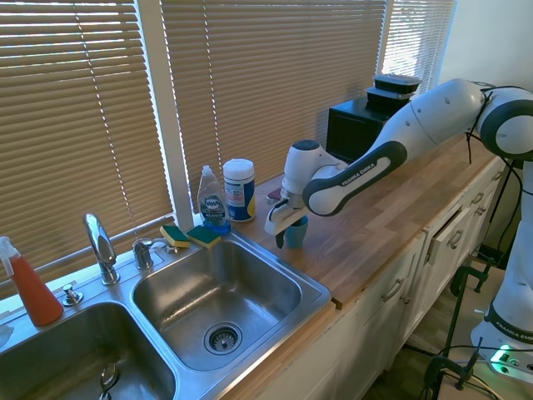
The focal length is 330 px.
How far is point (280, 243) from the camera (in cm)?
101.8
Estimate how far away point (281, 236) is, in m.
0.991
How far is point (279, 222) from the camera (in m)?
0.915
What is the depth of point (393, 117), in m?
0.729
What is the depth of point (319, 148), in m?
0.841
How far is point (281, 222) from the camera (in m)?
0.927
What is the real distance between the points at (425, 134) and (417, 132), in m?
0.016
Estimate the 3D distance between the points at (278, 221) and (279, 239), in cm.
11.8
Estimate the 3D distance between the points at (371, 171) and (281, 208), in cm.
28.3
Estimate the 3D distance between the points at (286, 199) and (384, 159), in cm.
30.2
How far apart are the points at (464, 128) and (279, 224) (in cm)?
48.9
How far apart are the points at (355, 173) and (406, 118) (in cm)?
15.3
